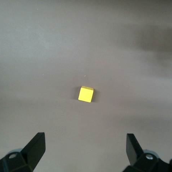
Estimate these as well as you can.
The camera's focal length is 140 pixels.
Left of the end effector or right of it, where's the block @ (x=86, y=94)?

left

Tell me the along-axis distance from the gripper's tips to the block @ (x=86, y=94).

about 0.37 m

